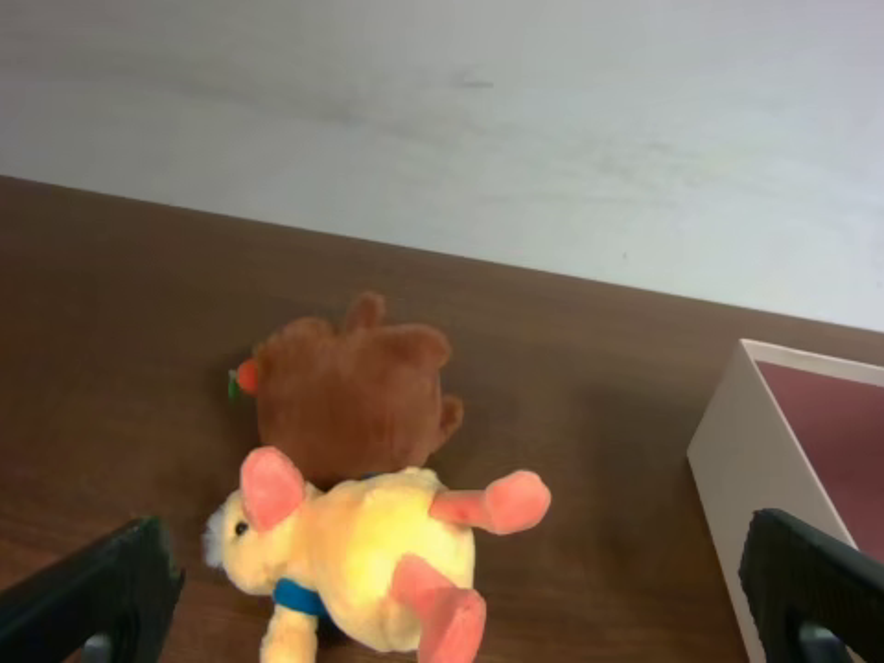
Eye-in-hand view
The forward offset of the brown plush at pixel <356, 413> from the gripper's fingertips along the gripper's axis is 7 in.
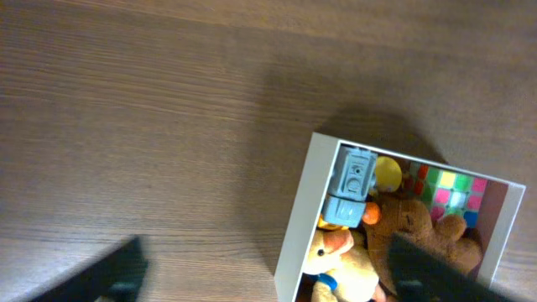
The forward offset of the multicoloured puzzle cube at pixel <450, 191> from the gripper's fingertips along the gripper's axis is 7 in.
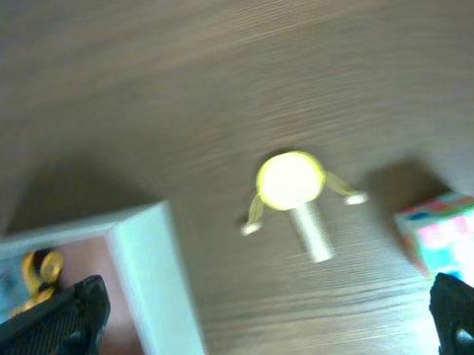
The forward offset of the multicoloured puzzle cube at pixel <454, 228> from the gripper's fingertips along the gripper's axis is 5 in.
